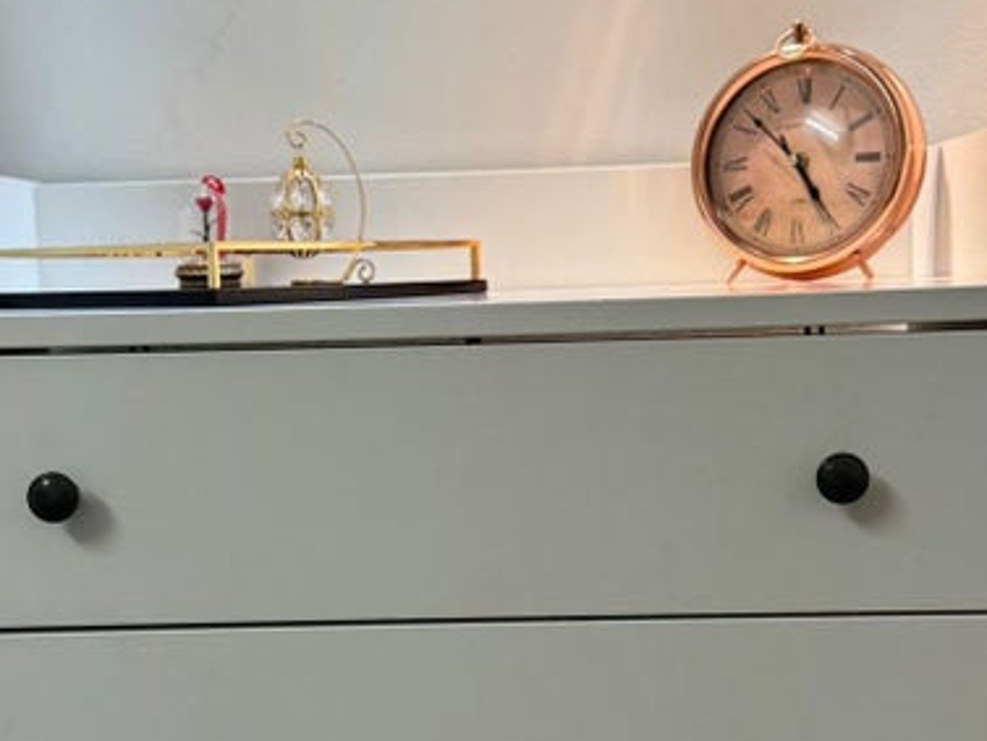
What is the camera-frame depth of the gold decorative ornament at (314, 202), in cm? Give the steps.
Opposite edges: (305, 120), (321, 284)
Physical size across the view ≈ 12.9 cm
Size in pixels = √((321 − 305)² + (284 − 120)²) = 165 px
Focal length ≈ 1830 px
Depth = focal length × physical size ÷ size in pixels = 1830 × 12.9 ÷ 165 = 143.1 cm
